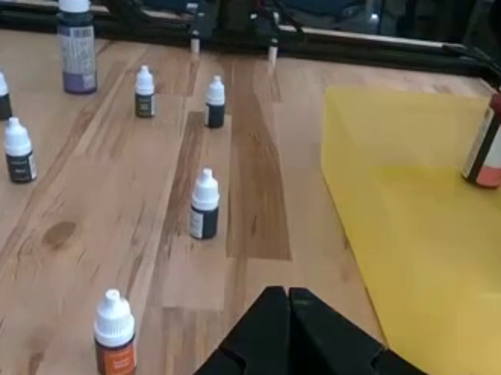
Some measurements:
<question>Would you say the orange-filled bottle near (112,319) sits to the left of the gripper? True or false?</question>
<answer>True.</answer>
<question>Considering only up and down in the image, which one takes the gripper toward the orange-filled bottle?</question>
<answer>down</answer>
